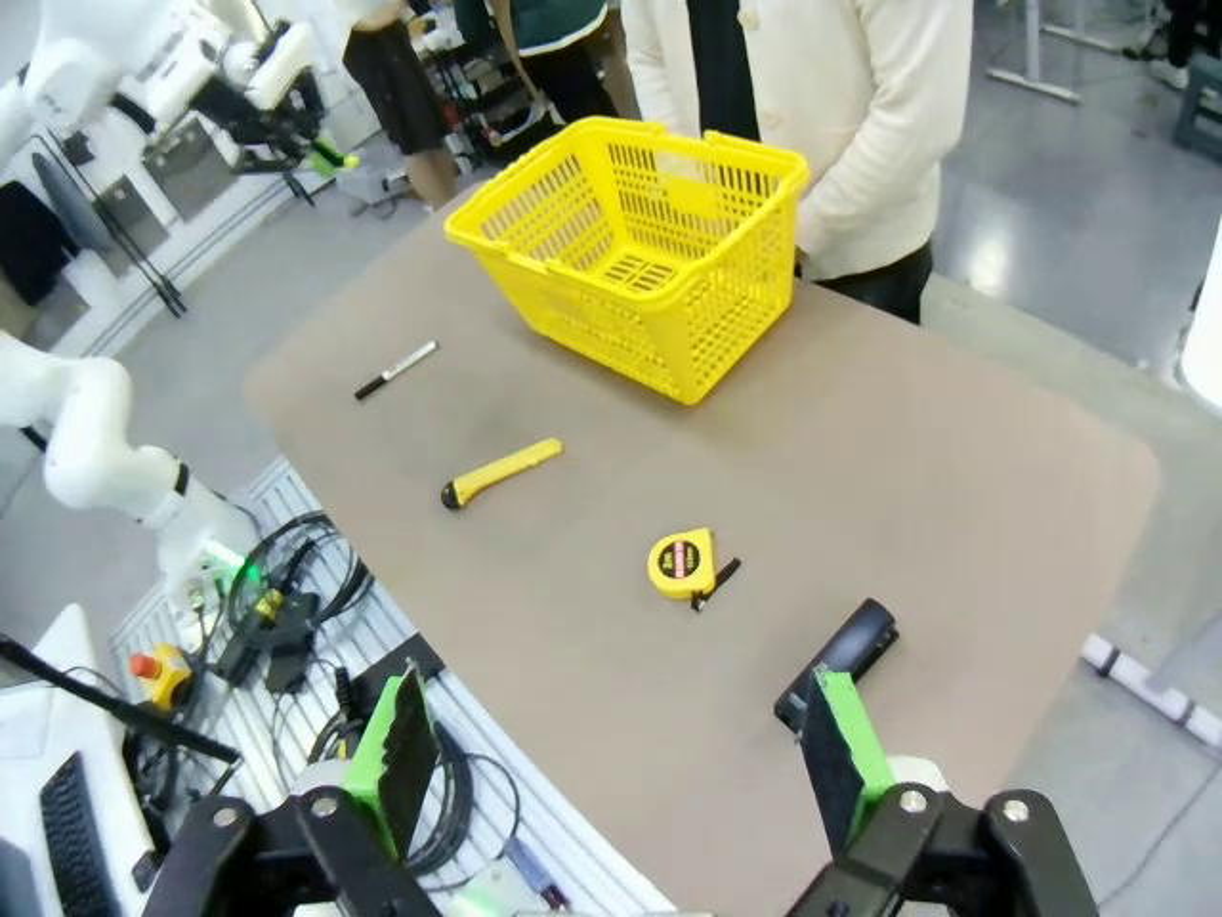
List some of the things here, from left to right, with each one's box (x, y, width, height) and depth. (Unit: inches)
black keyboard: [40, 753, 80, 164], 25.7 in
red emergency stop button: [130, 653, 32, 27], 32.4 in
yellow utility knife: [441, 437, 122, 73], 29.3 in
yellow plastic basket: [447, 118, 363, 287], 35.0 in
yellow tape measure: [647, 527, 69, 73], 24.0 in
black stapler: [773, 598, 126, 136], 19.2 in

